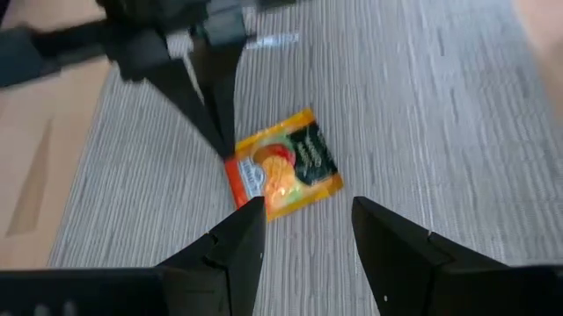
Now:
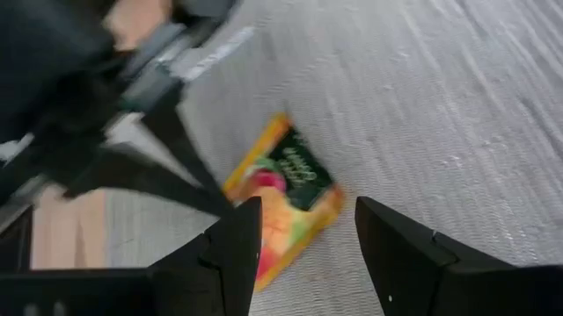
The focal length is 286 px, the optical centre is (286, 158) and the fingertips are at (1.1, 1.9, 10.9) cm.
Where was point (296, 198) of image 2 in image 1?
[301, 173]
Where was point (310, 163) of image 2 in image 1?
[321, 153]
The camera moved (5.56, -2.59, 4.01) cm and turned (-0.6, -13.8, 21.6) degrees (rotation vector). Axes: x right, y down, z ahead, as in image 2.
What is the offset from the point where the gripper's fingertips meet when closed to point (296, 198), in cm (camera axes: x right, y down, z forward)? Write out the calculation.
In image 1: (301, 173)
Lens distortion: small
Without the rotation = (301, 173) rotated by (0.6, 13.8, -21.6) degrees = (375, 151)
Parallax in x = 375 - 296 = 79 px
Pixels from centre = 375 - 286 = 89 px
Depth = (focal length * move right - pixels from centre * move ahead) / parallax = (286 * 5.56 - 89 * 4.01) / 79 = (1590.16 - 356.89) / 79 = 1233.27 / 79 = 15.6 cm
Right of the camera = (x - centre x) * depth / focal length = (296 - 286) * 15.6 / 286 = 0.5 cm
Down from the camera = (y - centre y) * depth / focal length = (198 - 158) * 15.6 / 286 = 2.2 cm
From the fingertips = (right, down, depth) - fingertips = (0.5, 2.2, 15.6) - (1.1, 1.9, 10.9) = (-0.6, 0.3, 4.7) cm
Between the fingers? no
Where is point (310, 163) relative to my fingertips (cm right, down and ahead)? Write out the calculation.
In image 1: (321, 153)
Lens distortion: small
Without the rotation = (321, 153) rotated by (0.6, 13.8, -21.6) degrees = (388, 123)
Parallax in x = 388 - 310 = 78 px
Pixels from centre = 388 - 286 = 102 px
Depth = (focal length * move right - pixels from centre * move ahead) / parallax = (286 * 5.56 - 102 * 4.01) / 78 = (1590.16 - 409.02) / 78 = 1181.14 / 78 = 15.1 cm
Right of the camera = (x - centre x) * depth / focal length = (310 - 286) * 15.1 / 286 = 1.3 cm
Down from the camera = (y - centre y) * depth / focal length = (163 - 158) * 15.1 / 286 = 0.3 cm
From the fingertips = (right, down, depth) - fingertips = (1.3, 0.3, 15.1) - (1.1, 1.9, 10.9) = (0.2, -1.6, 4.2) cm
Between the fingers? no
